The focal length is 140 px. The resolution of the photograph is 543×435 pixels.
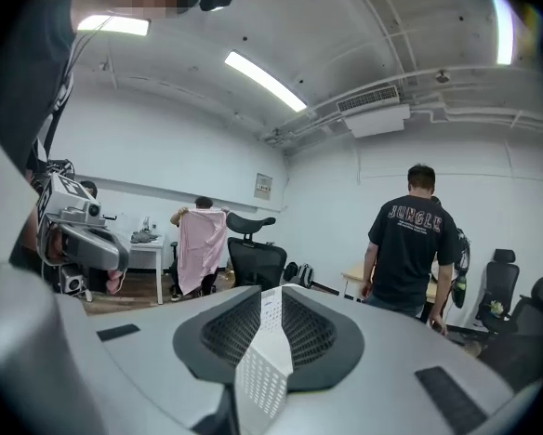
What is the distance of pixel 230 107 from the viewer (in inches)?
82.29

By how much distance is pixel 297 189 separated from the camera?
10.997 feet

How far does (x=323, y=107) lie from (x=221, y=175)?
2.307 metres

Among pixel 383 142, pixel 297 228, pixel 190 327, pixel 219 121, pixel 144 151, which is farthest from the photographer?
pixel 297 228

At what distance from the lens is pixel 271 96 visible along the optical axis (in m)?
2.046

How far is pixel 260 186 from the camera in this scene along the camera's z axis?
10.440ft

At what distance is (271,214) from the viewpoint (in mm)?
3493

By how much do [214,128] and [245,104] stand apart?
0.757 m

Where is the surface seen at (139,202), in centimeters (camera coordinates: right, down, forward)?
(-211.4, -24.5, 176.6)

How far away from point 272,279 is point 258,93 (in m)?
2.836

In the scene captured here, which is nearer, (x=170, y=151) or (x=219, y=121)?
(x=170, y=151)

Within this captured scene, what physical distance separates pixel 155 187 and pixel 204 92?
1775 mm

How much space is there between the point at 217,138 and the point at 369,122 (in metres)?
2.682

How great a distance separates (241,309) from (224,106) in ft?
9.540

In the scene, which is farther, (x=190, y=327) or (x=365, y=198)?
(x=365, y=198)

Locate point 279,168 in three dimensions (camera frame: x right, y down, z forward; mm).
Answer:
(203, -1249, 3490)

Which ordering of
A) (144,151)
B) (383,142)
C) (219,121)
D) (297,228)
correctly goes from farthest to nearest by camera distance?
1. (297,228)
2. (219,121)
3. (383,142)
4. (144,151)

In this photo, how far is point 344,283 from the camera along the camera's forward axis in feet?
4.251

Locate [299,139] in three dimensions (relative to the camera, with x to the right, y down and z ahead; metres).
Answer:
(0.711, -1.939, 3.225)

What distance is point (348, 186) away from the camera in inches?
95.15

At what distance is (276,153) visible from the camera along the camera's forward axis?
3.404 meters

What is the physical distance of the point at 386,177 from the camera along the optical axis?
1.915 meters

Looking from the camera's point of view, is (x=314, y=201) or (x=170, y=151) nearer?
(x=170, y=151)
